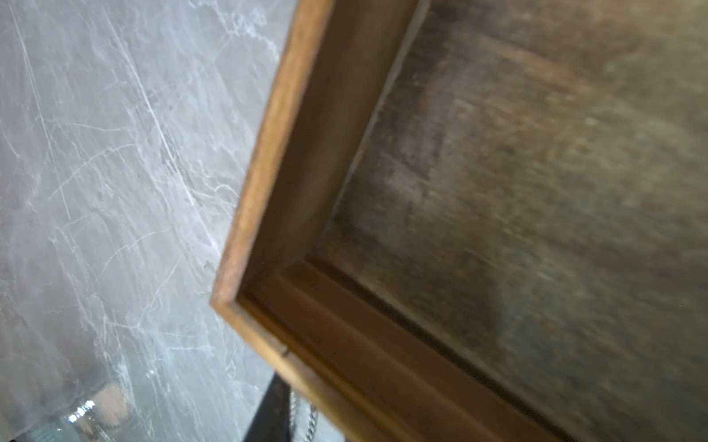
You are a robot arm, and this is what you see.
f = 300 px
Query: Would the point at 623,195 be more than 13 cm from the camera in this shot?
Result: no
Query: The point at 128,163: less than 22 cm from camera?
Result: yes
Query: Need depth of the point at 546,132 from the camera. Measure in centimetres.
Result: I'd say 6.8 cm.
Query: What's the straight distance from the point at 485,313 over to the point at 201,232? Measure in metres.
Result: Somewhere around 0.102 m.
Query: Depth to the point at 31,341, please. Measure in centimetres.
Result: The point at 31,341 sits about 21.2 cm away.
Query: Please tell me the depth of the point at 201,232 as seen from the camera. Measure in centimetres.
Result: The camera is 11.4 cm from the point at 201,232.
